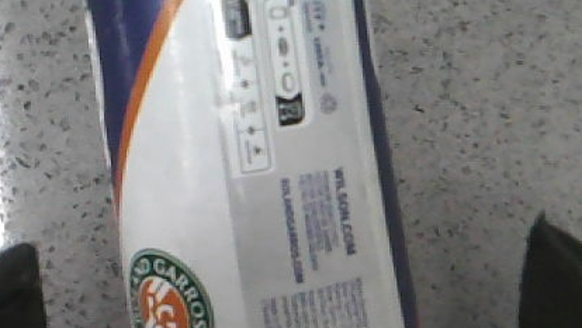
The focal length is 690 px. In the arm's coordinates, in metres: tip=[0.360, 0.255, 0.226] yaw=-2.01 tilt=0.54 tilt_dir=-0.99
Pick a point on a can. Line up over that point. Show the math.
Can: pixel (263, 196)
Spot straight below the gripper: (240, 260)
Gap right in the picture ≈ 0.005 m
Gap up in the picture ≈ 0.013 m
Picture right, in the arm's axes = (cos(yaw), sin(yaw)) = (cos(-2.01), sin(-2.01)) = (-0.425, -0.905)
Picture up, in the arm's axes = (-sin(yaw), cos(yaw)) = (0.905, -0.425)
Move = gap right · picture right + gap up · picture up = 0.005 · (-0.425, -0.905) + 0.013 · (0.905, -0.425) = (0.010, -0.010) m
Target = tip + move = (0.360, 0.255) + (0.010, -0.010) = (0.370, 0.245) m
Distance to move = √(0.010² + (-0.010)²) = 0.014 m
Lined up to begin with (within 0.02 m)? 0.014 < 0.02, so yes
